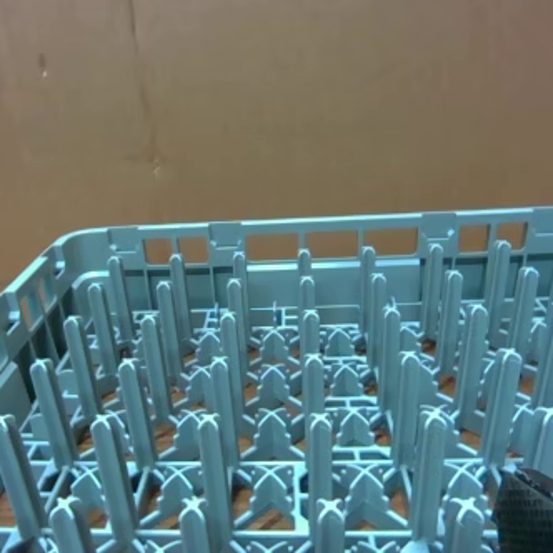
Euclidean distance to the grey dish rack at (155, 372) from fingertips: 0.299 meters
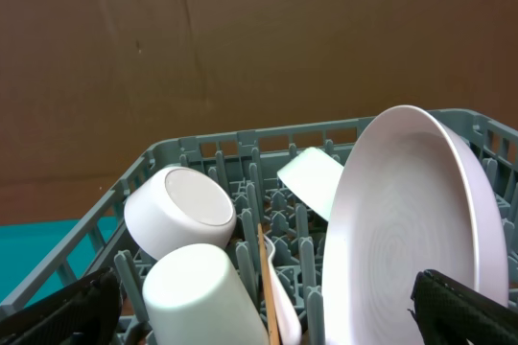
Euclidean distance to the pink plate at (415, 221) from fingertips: 0.146 meters
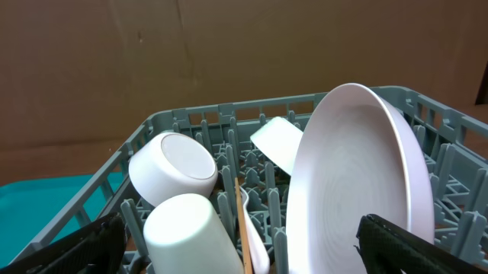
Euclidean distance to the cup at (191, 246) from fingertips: 0.098 meters
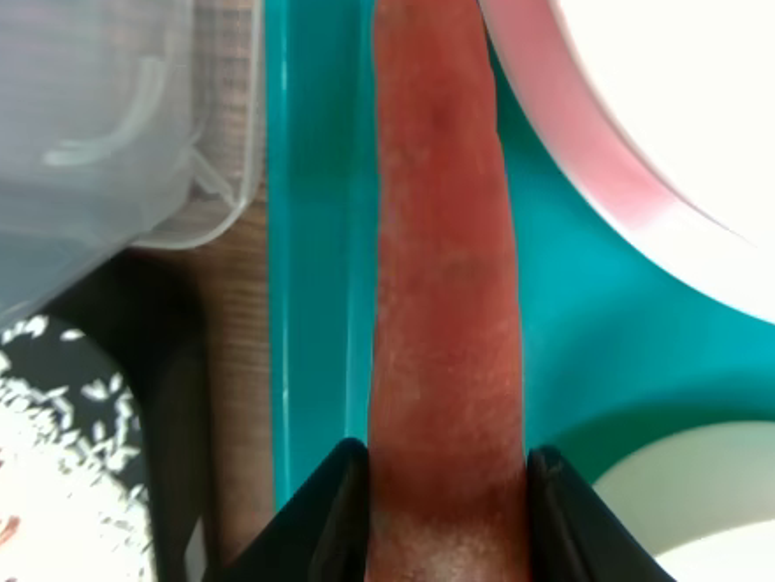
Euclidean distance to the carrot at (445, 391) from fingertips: 0.020 meters
